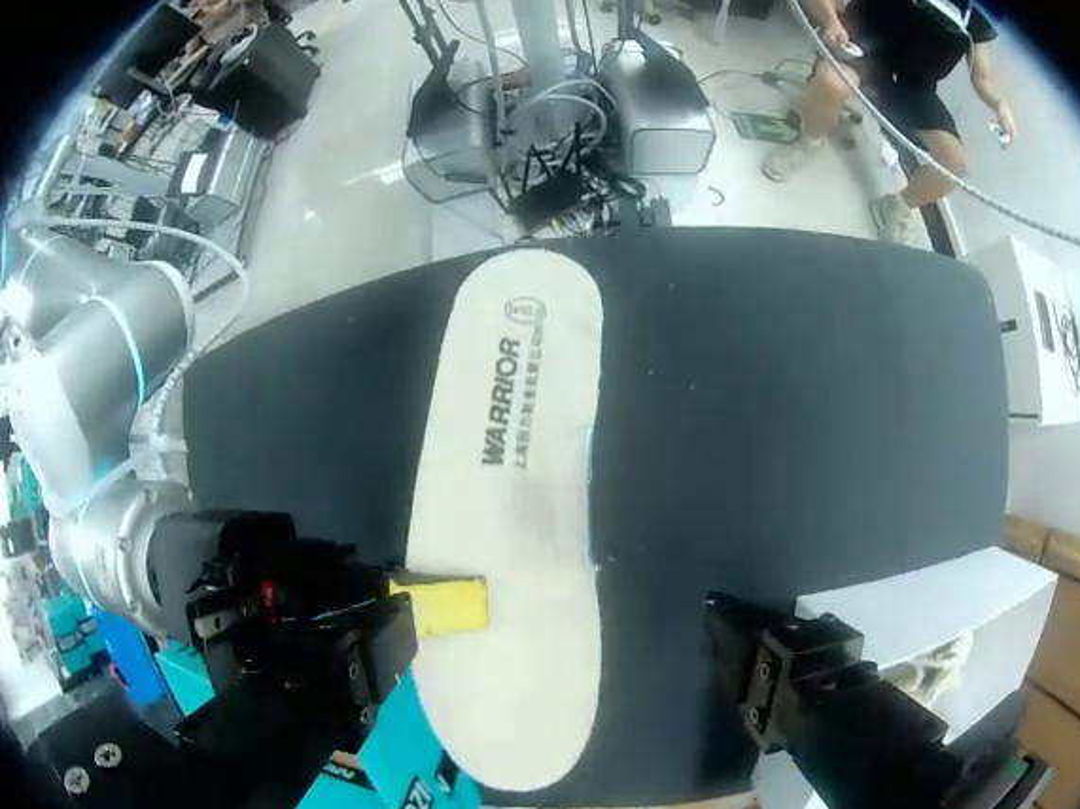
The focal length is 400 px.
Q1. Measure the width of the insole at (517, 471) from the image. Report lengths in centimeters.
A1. 7 centimeters.

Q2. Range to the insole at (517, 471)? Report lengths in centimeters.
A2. 15 centimeters.

